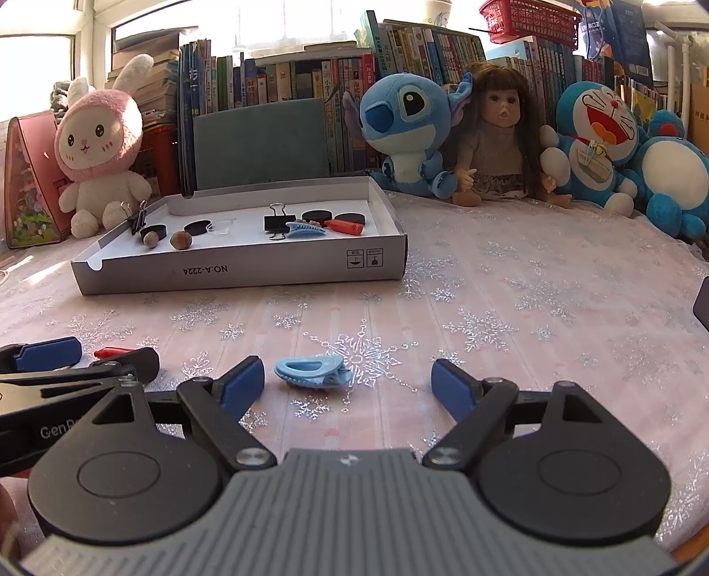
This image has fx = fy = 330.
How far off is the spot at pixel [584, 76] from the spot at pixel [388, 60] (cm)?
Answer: 42.2
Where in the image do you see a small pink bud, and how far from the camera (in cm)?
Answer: Not in view
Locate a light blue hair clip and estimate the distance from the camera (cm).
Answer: [315, 372], 15.2 cm
